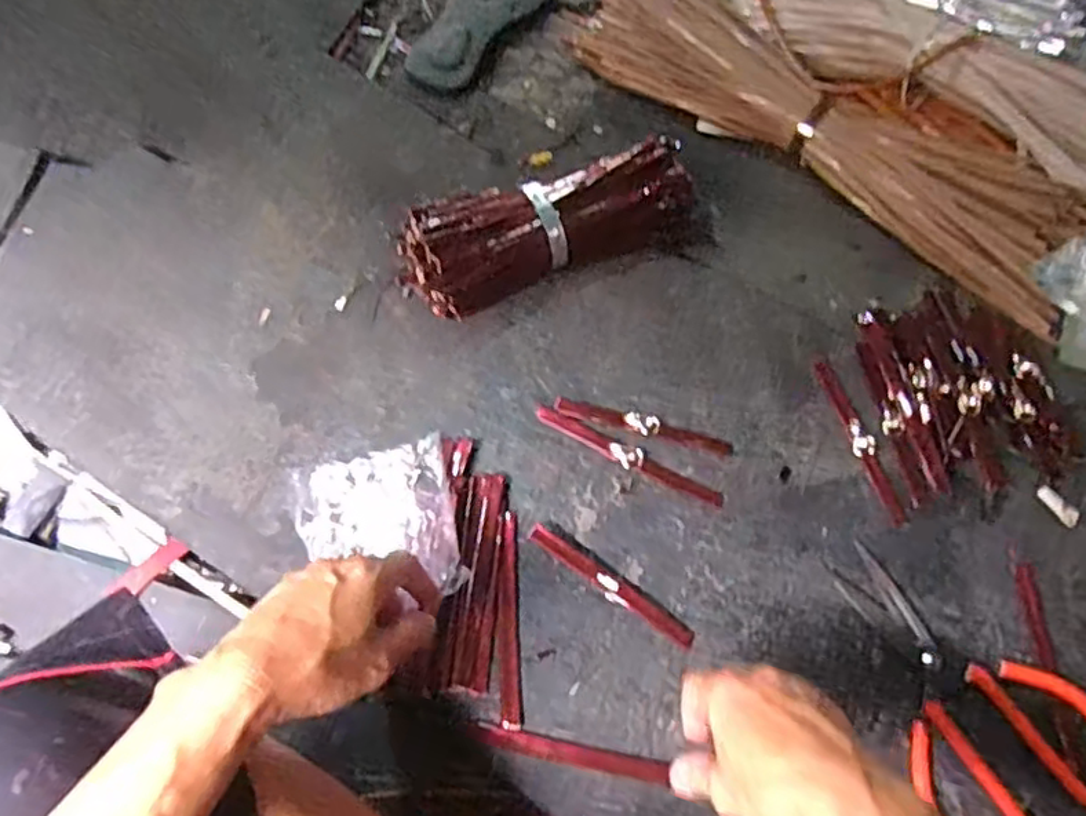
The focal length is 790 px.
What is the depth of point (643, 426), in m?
0.619
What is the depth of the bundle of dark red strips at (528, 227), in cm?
67.5
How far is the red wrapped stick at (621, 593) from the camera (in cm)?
57.3
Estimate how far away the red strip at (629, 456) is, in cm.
61.4
